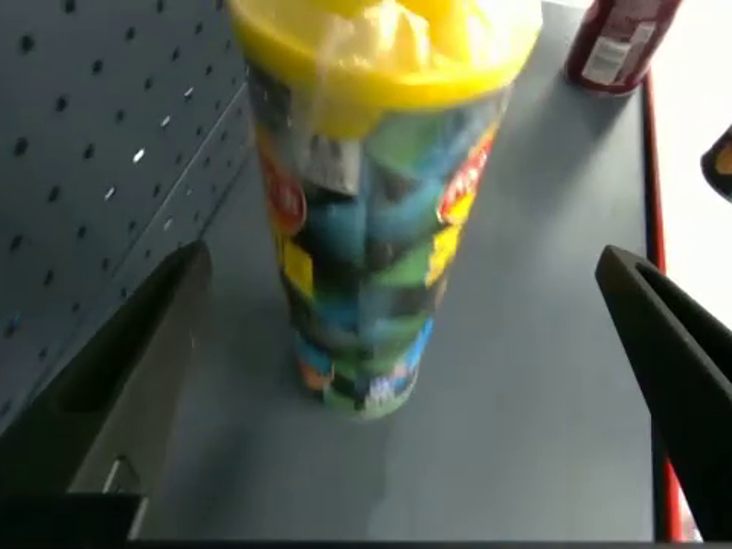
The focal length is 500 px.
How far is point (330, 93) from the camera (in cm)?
10.0
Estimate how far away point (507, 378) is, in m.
0.278
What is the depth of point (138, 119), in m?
0.243
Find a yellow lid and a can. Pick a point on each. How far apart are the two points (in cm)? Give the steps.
Yellow lid: pixel (386, 54), depth ≈ 9.5 cm
Can: pixel (622, 29), depth ≈ 37.5 cm
Difference across the image ≈ 24.1 cm
Depth difference = 37.5 - 9.5 = 28.0 cm
Distance = √(difference across the image² + depth difference²) = √(24.1² + 28.0²) = 36.9 cm
